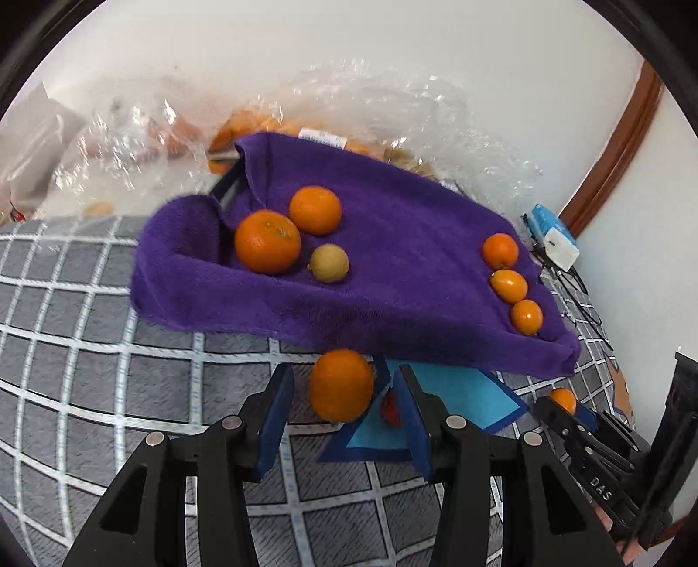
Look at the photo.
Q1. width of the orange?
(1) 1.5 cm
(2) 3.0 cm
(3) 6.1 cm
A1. 2

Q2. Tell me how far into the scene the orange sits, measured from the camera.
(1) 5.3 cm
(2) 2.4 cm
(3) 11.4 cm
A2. 3

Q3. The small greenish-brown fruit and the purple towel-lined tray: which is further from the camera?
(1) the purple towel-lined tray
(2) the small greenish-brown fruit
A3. 1

